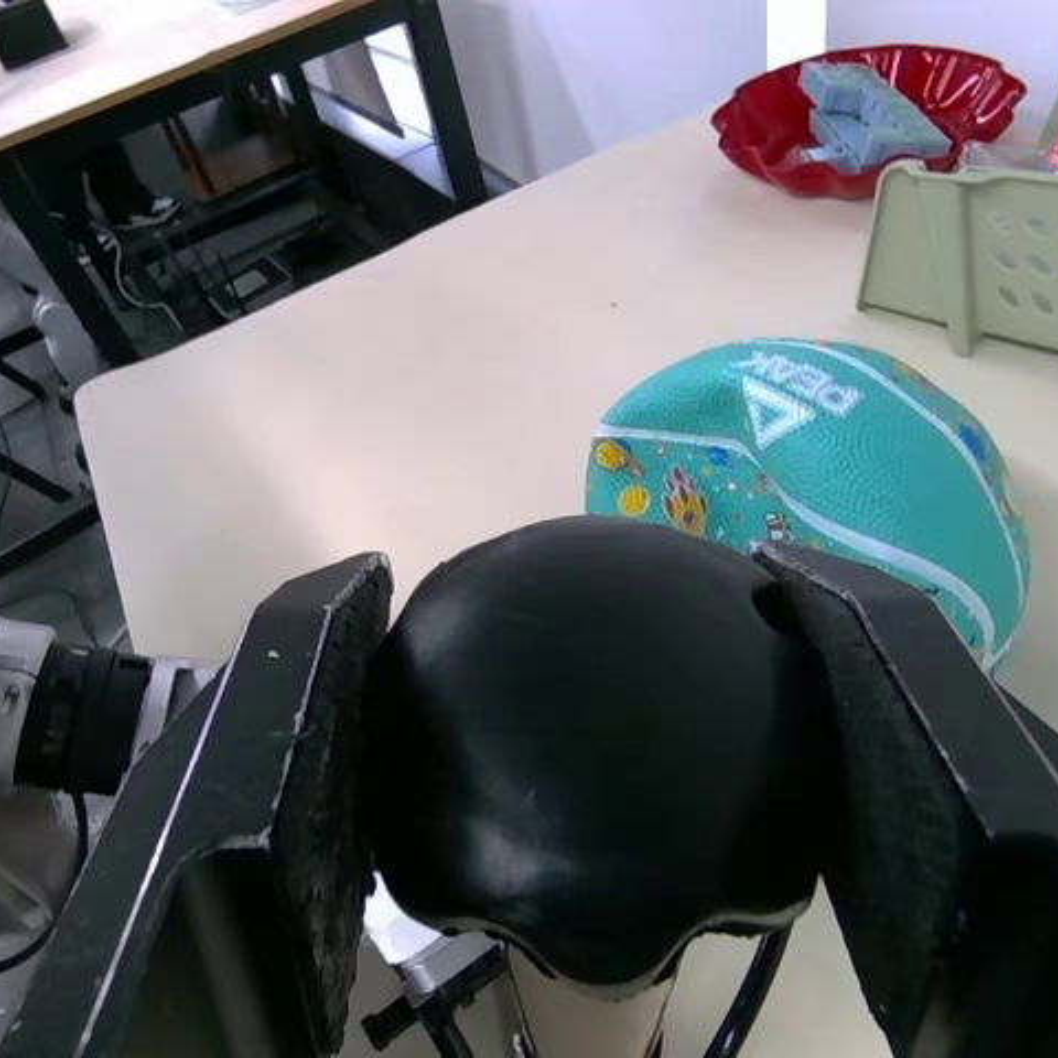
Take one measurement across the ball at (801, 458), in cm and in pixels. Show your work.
Actual span ≈ 15.8 cm
Edges: (633, 392), (1027, 547)
Apparent span = √((1027 - 633)² + (547 - 392)²) = 423 px
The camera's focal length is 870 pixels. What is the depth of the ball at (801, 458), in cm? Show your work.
Distance = focal length × actual span / apparent span = 870 × 15.8 / 423 = 32.5 cm
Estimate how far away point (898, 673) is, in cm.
6.6
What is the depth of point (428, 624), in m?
0.084
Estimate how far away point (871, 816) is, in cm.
6.9
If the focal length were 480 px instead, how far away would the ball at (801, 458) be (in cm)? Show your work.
Distance = focal length × actual span / apparent span = 480 × 15.8 / 423 = 17.9 cm
